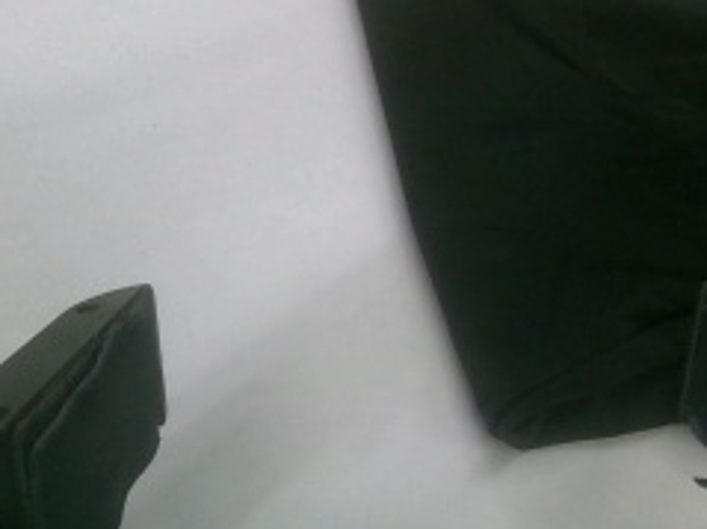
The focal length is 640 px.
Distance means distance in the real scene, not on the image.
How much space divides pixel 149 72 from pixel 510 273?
0.382 feet

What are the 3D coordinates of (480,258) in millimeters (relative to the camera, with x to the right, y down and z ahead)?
(36, -2, 179)

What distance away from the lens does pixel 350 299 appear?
0.535 feet

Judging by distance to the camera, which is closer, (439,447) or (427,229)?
(439,447)

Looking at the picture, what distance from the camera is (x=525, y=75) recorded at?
0.224m

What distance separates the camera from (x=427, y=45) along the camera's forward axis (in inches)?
8.61

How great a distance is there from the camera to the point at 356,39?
216 mm

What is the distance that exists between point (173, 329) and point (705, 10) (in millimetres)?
264

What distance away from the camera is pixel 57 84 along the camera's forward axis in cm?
17.1

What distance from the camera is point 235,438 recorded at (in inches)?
5.37

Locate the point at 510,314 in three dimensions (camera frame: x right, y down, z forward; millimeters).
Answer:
(42, 14, 172)

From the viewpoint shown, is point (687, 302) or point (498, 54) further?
point (498, 54)

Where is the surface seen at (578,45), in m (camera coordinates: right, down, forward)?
(0.084, -0.082, 0.241)

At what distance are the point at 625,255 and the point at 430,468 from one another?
0.095 m

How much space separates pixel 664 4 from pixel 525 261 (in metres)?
0.159

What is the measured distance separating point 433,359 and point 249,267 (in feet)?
0.169

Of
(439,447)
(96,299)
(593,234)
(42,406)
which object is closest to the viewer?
(42,406)

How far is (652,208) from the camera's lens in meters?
0.210

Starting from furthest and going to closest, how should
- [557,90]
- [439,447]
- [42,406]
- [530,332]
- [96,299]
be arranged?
1. [557,90]
2. [530,332]
3. [439,447]
4. [96,299]
5. [42,406]

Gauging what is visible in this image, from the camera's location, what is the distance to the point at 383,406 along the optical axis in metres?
0.150

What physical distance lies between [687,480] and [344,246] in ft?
0.357

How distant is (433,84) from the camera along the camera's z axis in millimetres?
211
